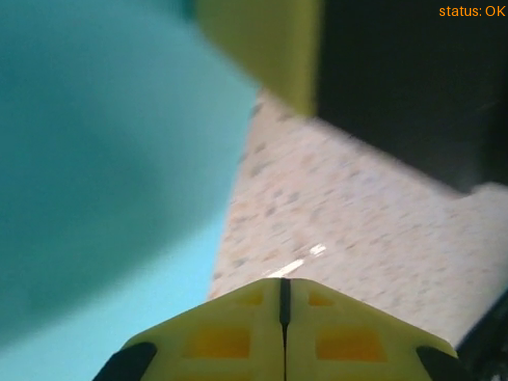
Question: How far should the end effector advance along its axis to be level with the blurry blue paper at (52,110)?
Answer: 0.3 in

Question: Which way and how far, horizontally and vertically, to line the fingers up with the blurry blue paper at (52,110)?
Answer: 1.8 in left; 1.7 in up

